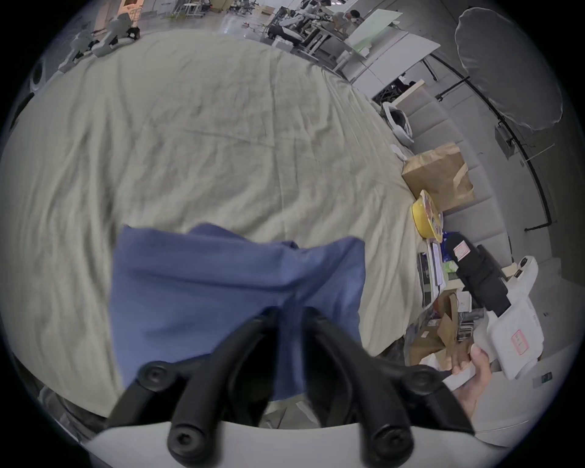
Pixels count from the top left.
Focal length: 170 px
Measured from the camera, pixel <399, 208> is 425 mm away.
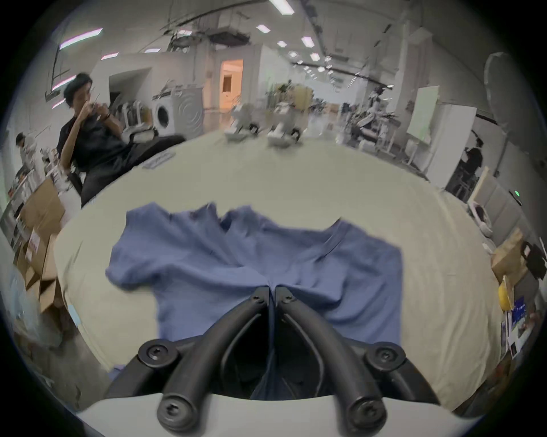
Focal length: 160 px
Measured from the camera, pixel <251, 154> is 552 mm away.
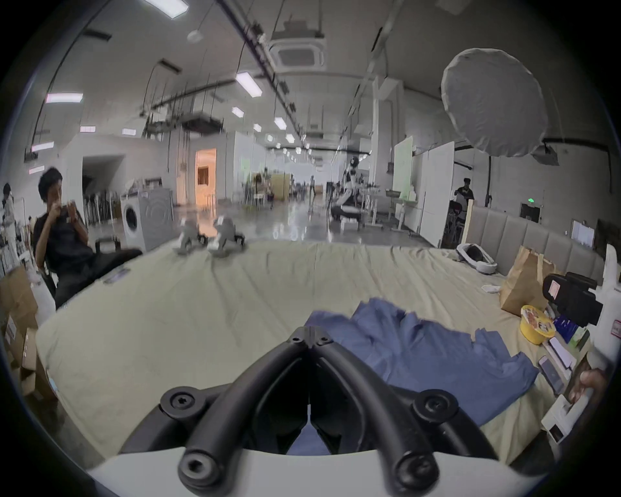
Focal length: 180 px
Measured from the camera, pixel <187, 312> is 397 mm away.
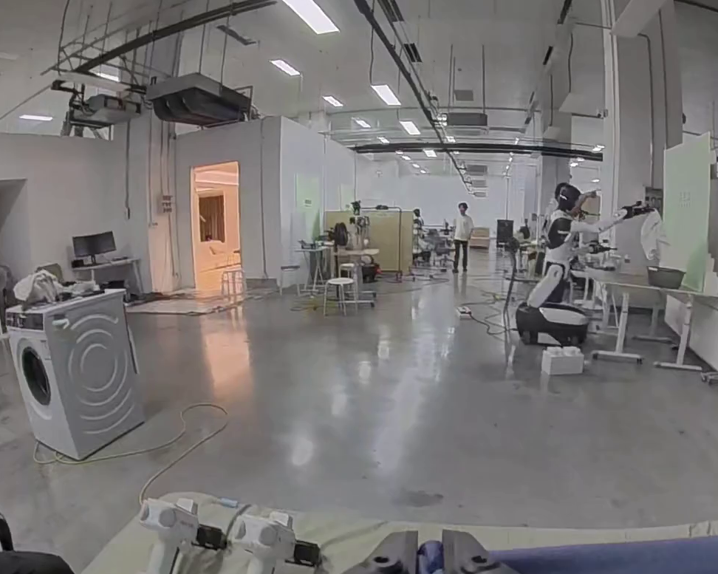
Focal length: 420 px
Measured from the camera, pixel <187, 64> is 6116 mm away.
